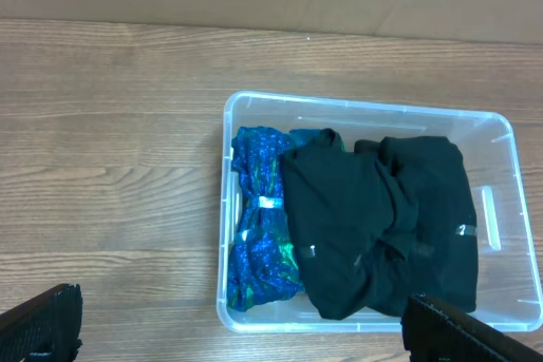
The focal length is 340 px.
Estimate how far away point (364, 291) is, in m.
0.391
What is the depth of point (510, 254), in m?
0.443
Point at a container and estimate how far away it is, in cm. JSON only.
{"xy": [512, 151], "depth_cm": 45.7}
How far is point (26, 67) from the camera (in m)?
0.534
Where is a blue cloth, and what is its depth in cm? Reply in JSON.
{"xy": [260, 230], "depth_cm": 39.5}
